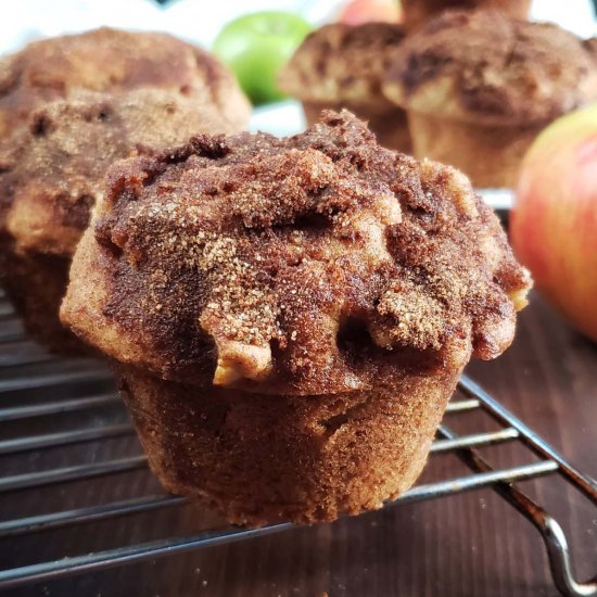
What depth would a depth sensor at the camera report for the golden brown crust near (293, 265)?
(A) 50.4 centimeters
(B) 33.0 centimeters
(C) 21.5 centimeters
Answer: C
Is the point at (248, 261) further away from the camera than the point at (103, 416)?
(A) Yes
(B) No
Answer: B
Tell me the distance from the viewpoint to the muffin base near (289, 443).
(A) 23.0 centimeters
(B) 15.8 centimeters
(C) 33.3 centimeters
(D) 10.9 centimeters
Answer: A
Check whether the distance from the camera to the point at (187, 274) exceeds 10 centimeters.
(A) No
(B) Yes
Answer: B
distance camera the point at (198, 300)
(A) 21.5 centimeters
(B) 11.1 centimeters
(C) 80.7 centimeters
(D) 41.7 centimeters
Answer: A
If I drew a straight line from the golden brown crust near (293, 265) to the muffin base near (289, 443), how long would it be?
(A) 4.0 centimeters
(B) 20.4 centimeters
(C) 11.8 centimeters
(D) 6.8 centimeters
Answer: A
